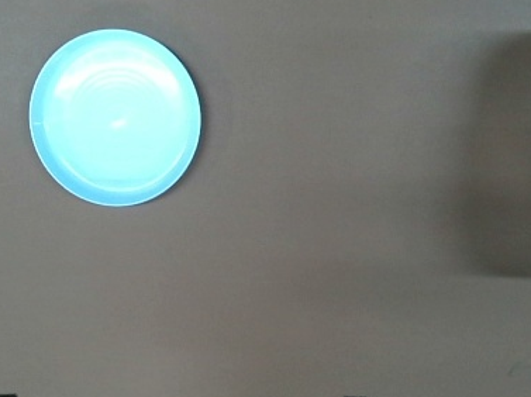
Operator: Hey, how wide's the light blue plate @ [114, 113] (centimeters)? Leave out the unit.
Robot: 18.3
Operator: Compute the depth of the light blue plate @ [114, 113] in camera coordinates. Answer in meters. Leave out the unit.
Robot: 0.588
